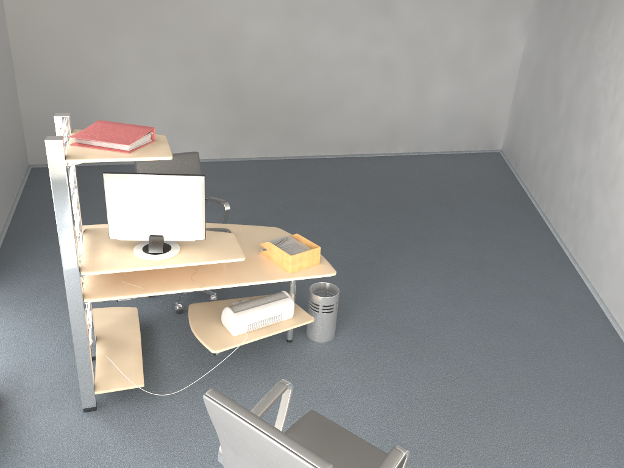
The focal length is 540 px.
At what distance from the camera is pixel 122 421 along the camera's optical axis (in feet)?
9.84

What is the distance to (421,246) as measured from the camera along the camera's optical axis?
17.5ft

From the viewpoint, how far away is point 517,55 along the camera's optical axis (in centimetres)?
825

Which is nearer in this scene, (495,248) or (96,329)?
(96,329)

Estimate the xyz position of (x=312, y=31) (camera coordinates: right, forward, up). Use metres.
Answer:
(0.00, 7.10, 2.66)

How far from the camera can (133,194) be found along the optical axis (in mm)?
2820

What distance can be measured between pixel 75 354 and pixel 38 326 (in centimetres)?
107

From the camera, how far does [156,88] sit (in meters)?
6.77

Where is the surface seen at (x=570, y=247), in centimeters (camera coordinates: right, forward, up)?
(258, 541, -14)

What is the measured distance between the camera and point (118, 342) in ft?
11.2

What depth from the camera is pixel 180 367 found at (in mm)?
3447

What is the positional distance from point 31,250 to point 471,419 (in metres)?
3.84

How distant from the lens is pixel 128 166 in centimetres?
694

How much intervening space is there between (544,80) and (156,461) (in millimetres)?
6474

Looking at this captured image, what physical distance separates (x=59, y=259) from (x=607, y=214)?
472cm

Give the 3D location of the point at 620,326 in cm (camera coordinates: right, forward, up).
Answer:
(239, 419, -72)

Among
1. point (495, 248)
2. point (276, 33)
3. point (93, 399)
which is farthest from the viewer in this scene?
point (276, 33)

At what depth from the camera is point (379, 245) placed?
5.29 meters

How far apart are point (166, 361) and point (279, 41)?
192 inches

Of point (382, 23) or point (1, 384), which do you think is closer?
point (1, 384)

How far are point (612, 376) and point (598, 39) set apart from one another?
342cm

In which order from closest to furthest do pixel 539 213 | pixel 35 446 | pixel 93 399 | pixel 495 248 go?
pixel 35 446, pixel 93 399, pixel 495 248, pixel 539 213

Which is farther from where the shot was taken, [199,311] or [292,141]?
[292,141]
